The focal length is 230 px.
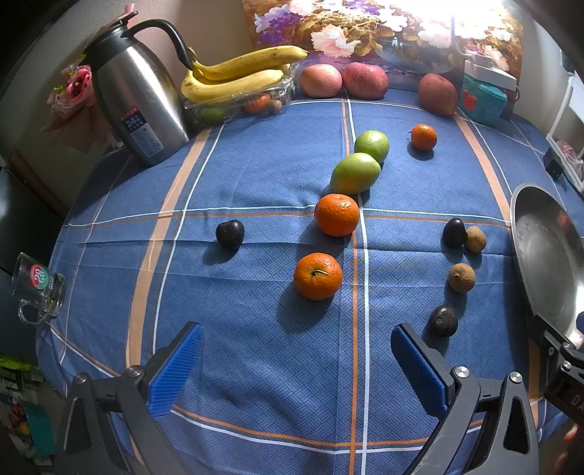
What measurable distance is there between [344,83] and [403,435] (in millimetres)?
466

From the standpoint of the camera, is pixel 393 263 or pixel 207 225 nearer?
pixel 393 263

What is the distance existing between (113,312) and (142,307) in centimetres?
5.6

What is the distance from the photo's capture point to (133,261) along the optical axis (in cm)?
22.3

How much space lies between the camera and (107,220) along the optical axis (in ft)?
0.88

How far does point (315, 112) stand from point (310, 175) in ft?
0.45

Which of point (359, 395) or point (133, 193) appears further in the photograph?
point (133, 193)

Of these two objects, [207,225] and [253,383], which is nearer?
[253,383]

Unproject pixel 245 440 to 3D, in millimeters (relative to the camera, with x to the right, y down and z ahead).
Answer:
(-41, 150, 134)

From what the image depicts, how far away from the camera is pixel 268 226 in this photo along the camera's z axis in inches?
8.40

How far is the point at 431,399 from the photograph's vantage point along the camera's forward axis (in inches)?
2.40

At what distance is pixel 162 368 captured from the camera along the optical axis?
0.07m

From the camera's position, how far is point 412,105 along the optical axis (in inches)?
11.01

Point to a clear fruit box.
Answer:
[239, 107]

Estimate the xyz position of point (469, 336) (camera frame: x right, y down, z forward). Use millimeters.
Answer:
(152, 69, 143)

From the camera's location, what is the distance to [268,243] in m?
0.20

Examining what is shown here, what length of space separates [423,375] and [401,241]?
140mm

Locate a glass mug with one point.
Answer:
(36,288)

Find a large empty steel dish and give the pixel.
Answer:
[525,219]

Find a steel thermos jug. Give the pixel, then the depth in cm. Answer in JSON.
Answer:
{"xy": [137, 98], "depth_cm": 19.8}

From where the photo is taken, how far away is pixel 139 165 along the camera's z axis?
1.025 ft
